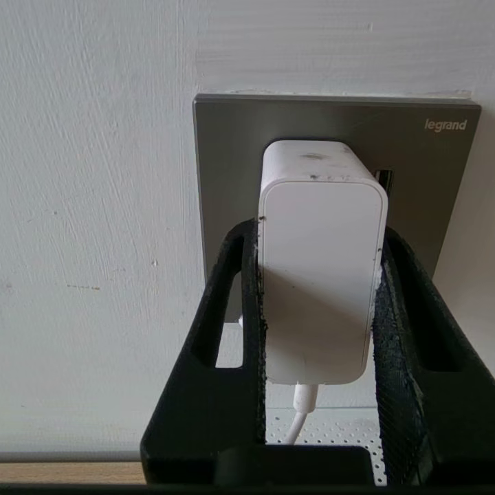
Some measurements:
- Tell me if the white adapter at (321, 194) would slide into a 1.6cm opening without touching the sides. Answer yes or no.
- No
- Report the point-to-point distance between the white adapter at (321, 194) and the dark grey wall socket at (407, 135).
- 5.4cm
- how big is the white adapter at (321, 194) lengthwise
- 7.1cm
